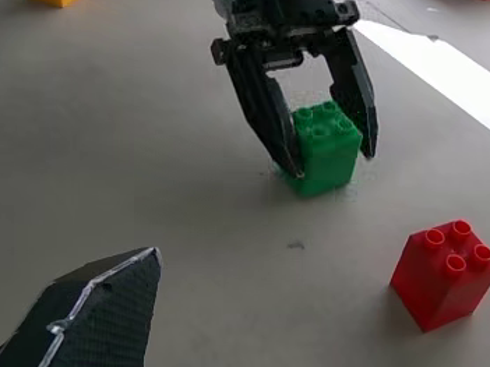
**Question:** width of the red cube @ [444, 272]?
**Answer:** About 46mm across.

